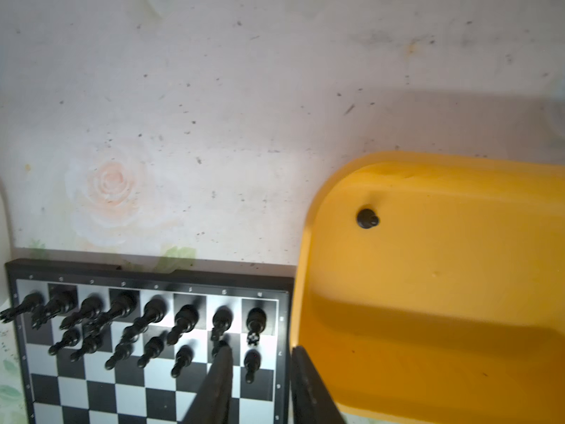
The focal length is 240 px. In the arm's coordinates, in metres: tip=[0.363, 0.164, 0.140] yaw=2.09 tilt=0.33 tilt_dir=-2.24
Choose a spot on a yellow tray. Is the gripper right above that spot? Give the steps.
Yellow tray: pixel (450, 310)
Going straight down, the gripper lands at: (276, 259)
Offset right in the picture: about 0.152 m
Offset up in the picture: about -0.036 m
Picture right, in the arm's axes = (cos(yaw), sin(yaw)) = (cos(2.09), sin(2.09)) = (-0.496, 0.868)
Picture up, in the arm's axes = (-sin(yaw), cos(yaw)) = (-0.868, -0.496)
Move = offset right * picture right + offset up * picture up = 0.152 * (-0.496, 0.868) + (-0.036) * (-0.868, -0.496) = (-0.044, 0.150) m
Target = tip + move = (0.363, 0.164) + (-0.044, 0.150) = (0.319, 0.314) m
Distance to move = sqrt((-0.044)^2 + 0.150^2) = 0.156 m
Lined up (within 0.02 m)? 0.156 >= 0.02, so no
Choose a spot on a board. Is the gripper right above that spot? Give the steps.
Board: pixel (78, 392)
Going straight down, the gripper lands at: (276, 259)
Offset right in the picture: about -0.202 m
Offset up in the picture: about -0.134 m
Picture right, in the arm's axes = (cos(yaw), sin(yaw)) = (cos(2.09), sin(2.09)) = (-0.496, 0.868)
Picture up, in the arm's axes = (-sin(yaw), cos(yaw)) = (-0.868, -0.496)
Move = offset right * picture right + offset up * picture up = -0.202 * (-0.496, 0.868) + (-0.134) * (-0.868, -0.496) = (0.217, -0.109) m
Target = tip + move = (0.363, 0.164) + (0.217, -0.109) = (0.580, 0.055) m
Distance to move = sqrt(0.217^2 + (-0.109)^2) = 0.243 m
Lined up (within 0.02 m)? 0.243 >= 0.02, so no
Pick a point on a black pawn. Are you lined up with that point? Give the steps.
Black pawn: pixel (59, 346)
Going straight down, the gripper lands at: (276, 259)
Offset right in the picture: about -0.196 m
Offset up in the picture: about -0.073 m
Picture right, in the arm's axes = (cos(yaw), sin(yaw)) = (cos(2.09), sin(2.09)) = (-0.496, 0.868)
Picture up, in the arm's axes = (-sin(yaw), cos(yaw)) = (-0.868, -0.496)
Move = offset right * picture right + offset up * picture up = -0.196 * (-0.496, 0.868) + (-0.073) * (-0.868, -0.496) = (0.161, -0.134) m
Target = tip + move = (0.363, 0.164) + (0.161, -0.134) = (0.524, 0.030) m
Distance to move = sqrt(0.161^2 + (-0.134)^2) = 0.209 m
Lined up (within 0.02 m)? 0.209 >= 0.02, so no
